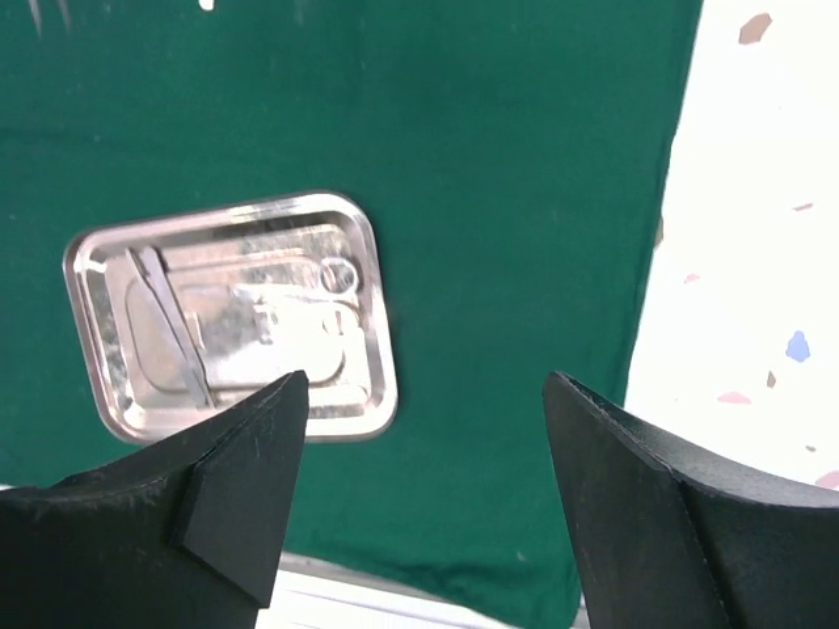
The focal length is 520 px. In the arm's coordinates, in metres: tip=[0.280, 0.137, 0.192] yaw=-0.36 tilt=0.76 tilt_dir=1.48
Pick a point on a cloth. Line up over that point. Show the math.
Cloth: pixel (496, 131)
Where the gripper would land: (499, 309)
Gap right in the picture: about -0.003 m
Gap up in the picture: about 0.105 m
Picture right, in the arm's axes = (cos(yaw), sin(yaw)) = (cos(-0.36), sin(-0.36)) = (0.936, -0.352)
Picture up, in the arm's axes = (-sin(yaw), cos(yaw)) = (0.352, 0.936)
Move = gap right * picture right + gap up * picture up = -0.003 * (0.936, -0.352) + 0.105 * (0.352, 0.936) = (0.034, 0.099) m
New position = tip + move = (0.280, 0.137) + (0.034, 0.099) = (0.314, 0.236) m
Length of the move = sqrt(0.034^2 + 0.099^2) = 0.105 m
Lined up before the move (within 0.02 m)? 0.105 >= 0.02, so no
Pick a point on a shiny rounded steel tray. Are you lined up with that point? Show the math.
Shiny rounded steel tray: pixel (199, 307)
Where the gripper would land: (499, 309)
Gap right in the picture: about -0.214 m
Gap up in the picture: about -0.005 m
Picture right, in the arm's axes = (cos(yaw), sin(yaw)) = (cos(-0.36), sin(-0.36)) = (0.936, -0.352)
Picture up, in the arm's axes = (-sin(yaw), cos(yaw)) = (0.352, 0.936)
Move = gap right * picture right + gap up * picture up = -0.214 * (0.936, -0.352) + (-0.005) * (0.352, 0.936) = (-0.202, 0.071) m
New position = tip + move = (0.280, 0.137) + (-0.202, 0.071) = (0.078, 0.208) m
Length of the move = sqrt((-0.202)^2 + 0.071^2) = 0.214 m
Lined up (within 0.02 m)? 0.214 >= 0.02, so no
